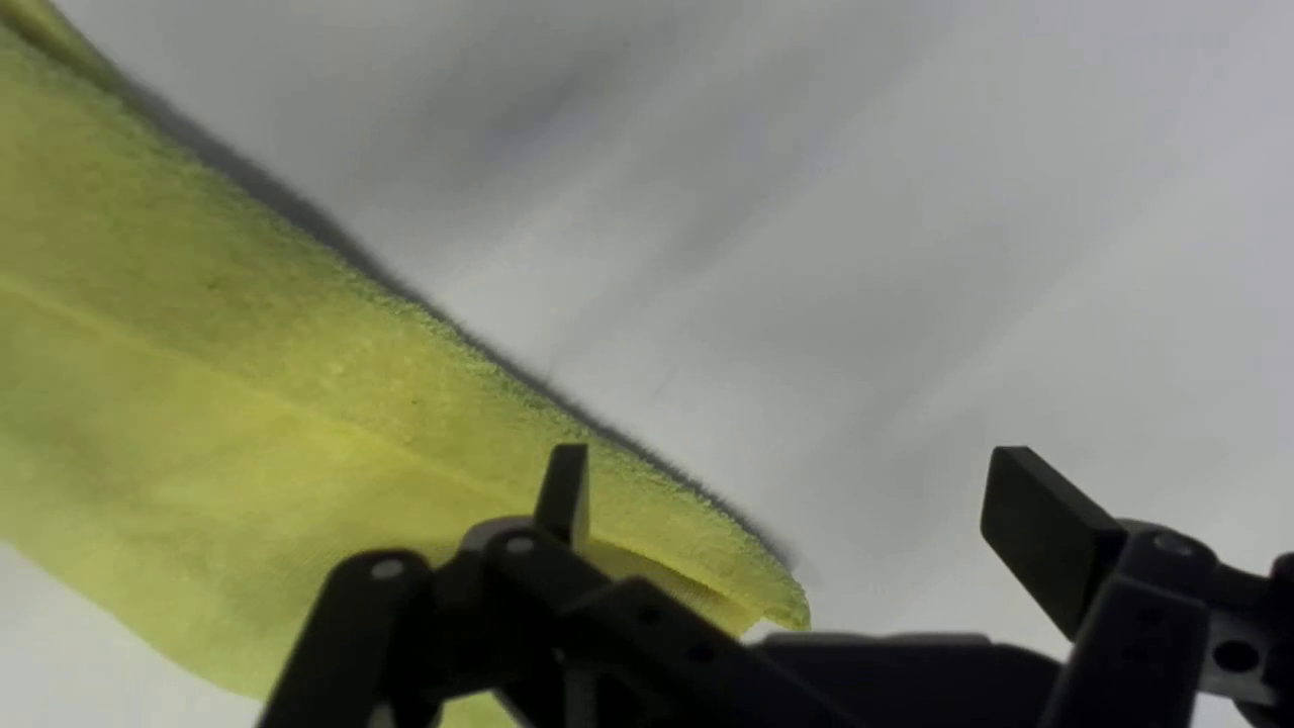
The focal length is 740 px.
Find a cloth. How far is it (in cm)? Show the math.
Position in the image: (304, 403)
Endpoints: (155, 649), (414, 300)
Size in the image = √((414 − 155)² + (649 − 300)²) = 435 px
True size ≈ 15.3 cm
Depth = focal length × true size / size in the image = 740 × 15.3 / 435 = 26.0 cm
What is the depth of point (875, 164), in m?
0.266
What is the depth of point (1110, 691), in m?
0.077
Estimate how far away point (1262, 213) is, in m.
0.310
